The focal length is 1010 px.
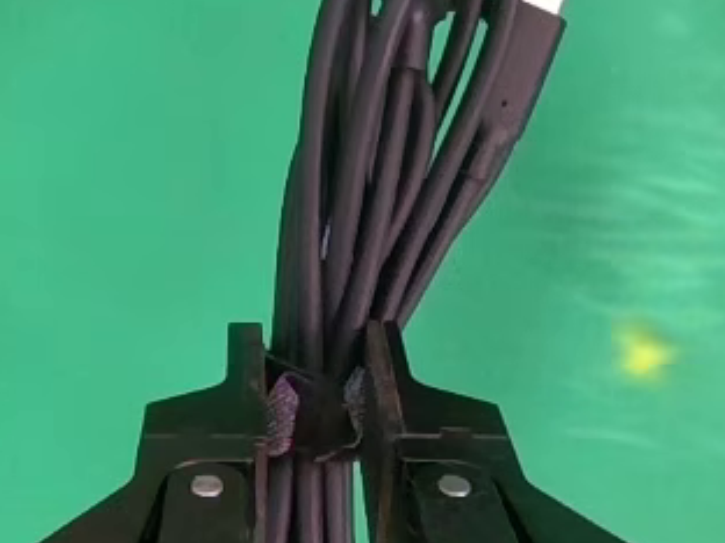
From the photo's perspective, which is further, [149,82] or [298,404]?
[149,82]

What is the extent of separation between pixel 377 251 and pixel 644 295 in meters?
0.124

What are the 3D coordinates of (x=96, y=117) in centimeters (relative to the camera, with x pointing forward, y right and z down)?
(28.0, -7.5, -4.3)

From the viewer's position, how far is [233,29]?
10.66 inches

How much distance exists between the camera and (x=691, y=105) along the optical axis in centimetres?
25.5

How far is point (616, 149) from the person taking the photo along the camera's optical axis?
0.260 metres

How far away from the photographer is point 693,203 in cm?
25.8

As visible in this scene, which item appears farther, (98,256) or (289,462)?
(98,256)

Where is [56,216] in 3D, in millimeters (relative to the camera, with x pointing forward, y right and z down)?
(285, -88, -16)

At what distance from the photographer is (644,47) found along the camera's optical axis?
0.838 ft

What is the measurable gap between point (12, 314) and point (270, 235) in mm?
82

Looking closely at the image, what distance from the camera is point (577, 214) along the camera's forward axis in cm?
26.3

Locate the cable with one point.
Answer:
(405, 119)

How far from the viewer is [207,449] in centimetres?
12.9

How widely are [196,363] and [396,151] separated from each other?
14.4 centimetres

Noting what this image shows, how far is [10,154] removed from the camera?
285 millimetres

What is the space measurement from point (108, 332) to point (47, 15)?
0.091m
